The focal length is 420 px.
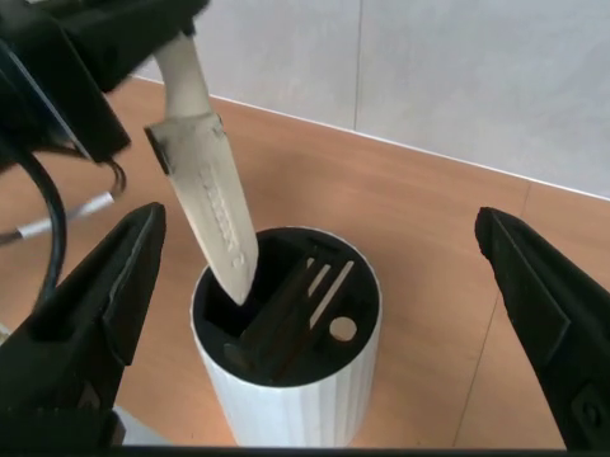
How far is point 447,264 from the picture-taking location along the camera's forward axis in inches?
21.14

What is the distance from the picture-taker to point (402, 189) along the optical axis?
0.64m

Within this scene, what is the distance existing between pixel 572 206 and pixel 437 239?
201 millimetres

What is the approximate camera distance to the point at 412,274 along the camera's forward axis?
1.741ft

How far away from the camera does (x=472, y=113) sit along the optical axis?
1.952ft

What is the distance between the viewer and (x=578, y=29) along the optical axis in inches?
18.39

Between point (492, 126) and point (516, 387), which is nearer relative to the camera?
point (516, 387)

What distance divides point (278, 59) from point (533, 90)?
0.39m

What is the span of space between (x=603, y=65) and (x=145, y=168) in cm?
67.5

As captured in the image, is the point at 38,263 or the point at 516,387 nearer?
the point at 516,387

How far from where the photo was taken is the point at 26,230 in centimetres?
65.4

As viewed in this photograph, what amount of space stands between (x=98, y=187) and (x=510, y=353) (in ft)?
2.20

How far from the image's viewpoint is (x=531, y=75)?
0.52 meters

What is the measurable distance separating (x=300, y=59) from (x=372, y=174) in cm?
22.3

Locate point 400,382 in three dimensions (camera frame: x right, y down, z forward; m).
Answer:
(0.100, 0.162, 0.438)

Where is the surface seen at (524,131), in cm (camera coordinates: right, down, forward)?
(30.0, -13.4, 57.6)

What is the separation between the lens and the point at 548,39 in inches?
19.21

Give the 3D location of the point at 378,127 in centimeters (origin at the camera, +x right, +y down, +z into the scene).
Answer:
(12.1, -16.8, 69.5)

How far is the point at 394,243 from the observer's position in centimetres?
56.9

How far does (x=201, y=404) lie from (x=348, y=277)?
22.4 cm
